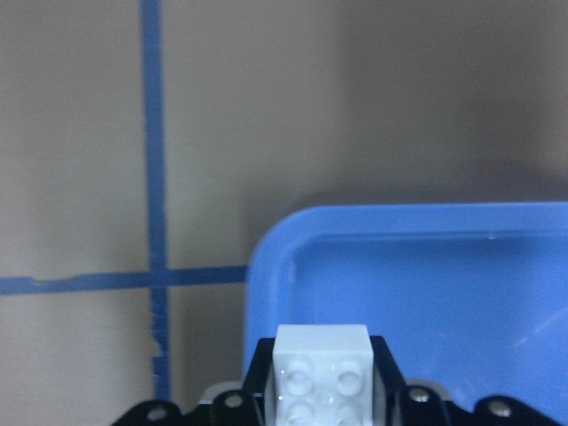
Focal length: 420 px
Seen from the camera, of point (452, 407) and point (84, 143) the further one is point (84, 143).
Point (382, 96) and point (84, 300) sit about 199 millimetres from each other.
Measured from the camera, point (313, 264) is 236 millimetres away.
As the crow flies, point (382, 264) to point (130, 48) is 177 millimetres.
The distance from point (84, 143) to point (452, 407) is 203 millimetres.
The depth offset of point (382, 264) relative to point (130, 48) is 32 millimetres.
